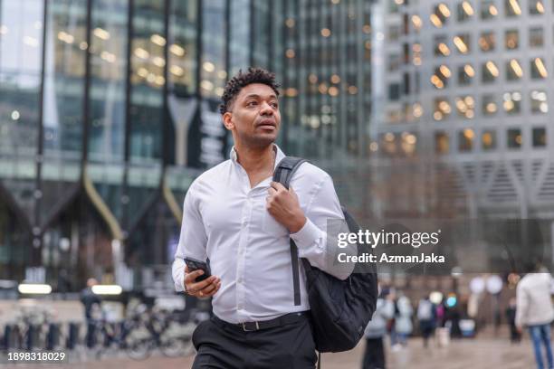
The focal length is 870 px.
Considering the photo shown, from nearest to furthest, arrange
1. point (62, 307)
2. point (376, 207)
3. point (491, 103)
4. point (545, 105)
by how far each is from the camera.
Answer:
point (545, 105)
point (491, 103)
point (376, 207)
point (62, 307)

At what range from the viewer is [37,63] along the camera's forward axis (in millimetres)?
37438

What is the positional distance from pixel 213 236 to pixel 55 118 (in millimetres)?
35727

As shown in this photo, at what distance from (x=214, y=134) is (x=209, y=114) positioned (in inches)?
44.8

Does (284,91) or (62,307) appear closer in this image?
(62,307)

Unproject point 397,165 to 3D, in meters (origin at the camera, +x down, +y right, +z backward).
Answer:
(-0.55, 3.43, -24.81)

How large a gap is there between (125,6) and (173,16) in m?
2.29

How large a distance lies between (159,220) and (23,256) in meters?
6.21

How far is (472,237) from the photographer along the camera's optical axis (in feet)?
14.7

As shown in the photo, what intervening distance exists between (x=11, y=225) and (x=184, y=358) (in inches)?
895

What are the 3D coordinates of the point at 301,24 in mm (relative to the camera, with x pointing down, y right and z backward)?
(-7091, 1105, -38812)

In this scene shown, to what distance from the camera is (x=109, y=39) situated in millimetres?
39188

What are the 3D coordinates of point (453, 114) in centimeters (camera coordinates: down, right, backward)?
(-120, 301, -1496)

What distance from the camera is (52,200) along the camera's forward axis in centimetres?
3781

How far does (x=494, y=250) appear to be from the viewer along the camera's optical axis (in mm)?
4715

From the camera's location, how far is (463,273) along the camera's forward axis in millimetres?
4410

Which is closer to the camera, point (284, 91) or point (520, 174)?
point (520, 174)

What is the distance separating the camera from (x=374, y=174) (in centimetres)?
3073

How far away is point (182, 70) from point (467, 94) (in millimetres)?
29884

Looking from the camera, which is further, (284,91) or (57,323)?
(284,91)

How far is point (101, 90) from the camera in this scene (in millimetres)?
38750

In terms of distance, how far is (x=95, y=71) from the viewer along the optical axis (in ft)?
127

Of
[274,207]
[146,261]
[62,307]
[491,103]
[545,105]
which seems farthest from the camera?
[146,261]
